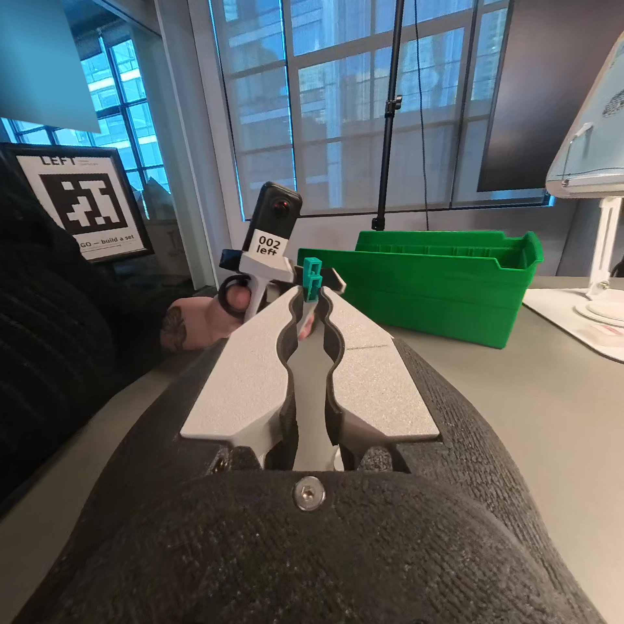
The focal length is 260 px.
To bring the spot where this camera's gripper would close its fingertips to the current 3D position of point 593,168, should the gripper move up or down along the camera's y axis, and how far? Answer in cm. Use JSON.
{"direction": "up", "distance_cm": 17.2}

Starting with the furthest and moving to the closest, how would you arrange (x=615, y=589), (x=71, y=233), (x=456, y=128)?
(x=456, y=128), (x=71, y=233), (x=615, y=589)

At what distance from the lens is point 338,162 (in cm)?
264.2

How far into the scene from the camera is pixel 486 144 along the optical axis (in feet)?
3.540

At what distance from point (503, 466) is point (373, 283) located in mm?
294

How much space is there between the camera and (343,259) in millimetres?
349

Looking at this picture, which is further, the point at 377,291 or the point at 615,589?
the point at 377,291

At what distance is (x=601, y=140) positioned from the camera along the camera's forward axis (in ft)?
1.107

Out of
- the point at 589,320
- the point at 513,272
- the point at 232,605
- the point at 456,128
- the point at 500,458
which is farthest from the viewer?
the point at 456,128

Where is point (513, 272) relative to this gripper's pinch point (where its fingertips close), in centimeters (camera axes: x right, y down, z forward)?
(19.3, -2.4, 9.7)

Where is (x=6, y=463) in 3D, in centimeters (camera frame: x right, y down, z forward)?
(-18.5, 9.2, 15.9)

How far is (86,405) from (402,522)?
0.271 m

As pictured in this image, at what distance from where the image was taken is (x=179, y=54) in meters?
2.377

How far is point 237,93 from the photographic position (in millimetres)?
2669

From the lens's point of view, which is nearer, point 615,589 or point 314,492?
point 314,492

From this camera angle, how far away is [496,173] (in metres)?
1.097

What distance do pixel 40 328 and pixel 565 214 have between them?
3.138m

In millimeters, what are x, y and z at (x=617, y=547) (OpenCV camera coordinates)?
(149, 115, 128)

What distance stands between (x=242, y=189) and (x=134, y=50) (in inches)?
64.24

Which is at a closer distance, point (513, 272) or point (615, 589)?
point (615, 589)

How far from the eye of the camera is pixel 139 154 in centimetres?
314.1

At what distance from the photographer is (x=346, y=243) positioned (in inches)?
111.69

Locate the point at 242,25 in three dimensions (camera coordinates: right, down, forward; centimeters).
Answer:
(-64.4, -266.3, 243.1)

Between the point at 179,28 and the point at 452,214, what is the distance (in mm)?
2998

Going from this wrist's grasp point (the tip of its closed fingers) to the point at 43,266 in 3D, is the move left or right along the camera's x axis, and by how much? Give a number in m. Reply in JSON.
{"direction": "left", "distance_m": 0.218}

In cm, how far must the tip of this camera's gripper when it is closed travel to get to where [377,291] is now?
20.9

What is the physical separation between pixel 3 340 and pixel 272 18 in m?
3.432
